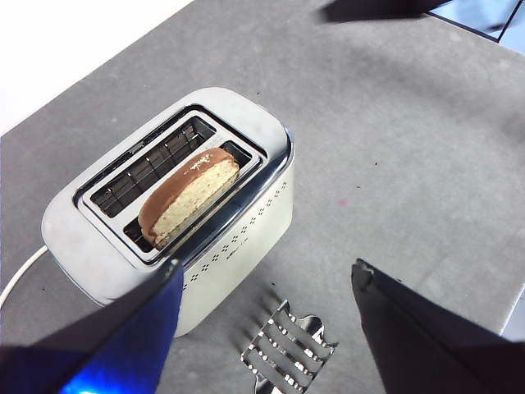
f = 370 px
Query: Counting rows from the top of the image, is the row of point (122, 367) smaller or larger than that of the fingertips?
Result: Larger.
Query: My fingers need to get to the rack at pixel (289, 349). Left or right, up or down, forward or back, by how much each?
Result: Right: 0.025 m, down: 0.263 m, forward: 0.249 m.
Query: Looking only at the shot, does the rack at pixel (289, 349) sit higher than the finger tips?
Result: No.
